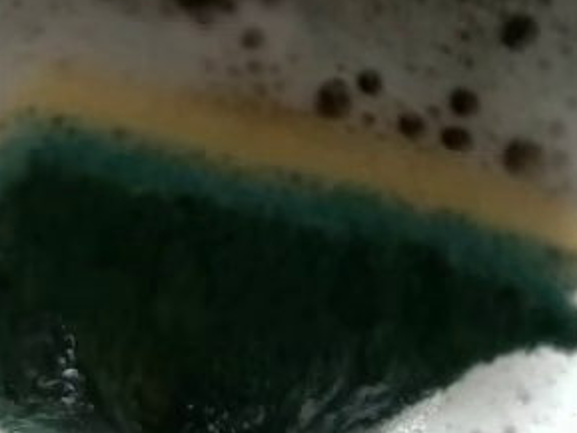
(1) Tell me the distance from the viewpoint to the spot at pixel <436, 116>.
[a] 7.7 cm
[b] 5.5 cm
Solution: [a]
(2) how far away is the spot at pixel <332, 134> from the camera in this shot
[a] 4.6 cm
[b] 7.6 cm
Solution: [b]
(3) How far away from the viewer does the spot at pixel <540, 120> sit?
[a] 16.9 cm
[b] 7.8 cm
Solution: [b]
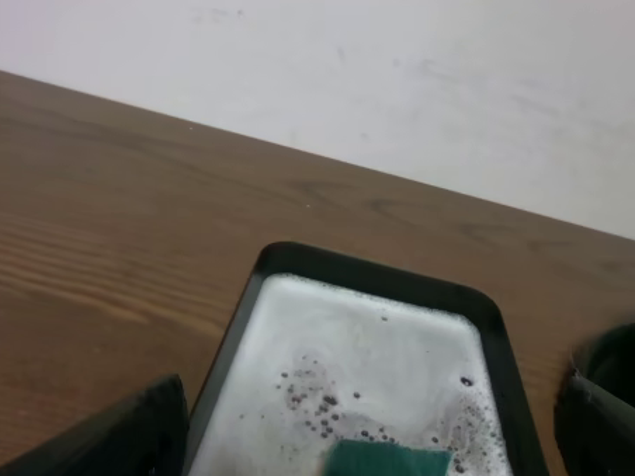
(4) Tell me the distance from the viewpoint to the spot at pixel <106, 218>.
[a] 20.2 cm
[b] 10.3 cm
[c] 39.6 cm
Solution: [c]
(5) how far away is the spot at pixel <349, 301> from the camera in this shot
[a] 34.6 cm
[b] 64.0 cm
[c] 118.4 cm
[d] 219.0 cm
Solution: [a]
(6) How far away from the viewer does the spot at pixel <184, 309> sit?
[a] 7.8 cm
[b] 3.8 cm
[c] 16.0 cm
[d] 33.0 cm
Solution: [d]
